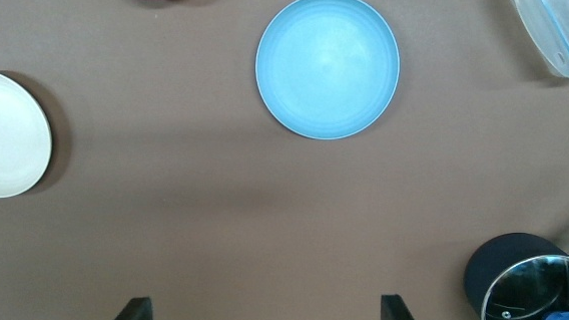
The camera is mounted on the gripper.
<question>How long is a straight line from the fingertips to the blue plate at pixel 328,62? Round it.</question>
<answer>0.44 m in a straight line.</answer>
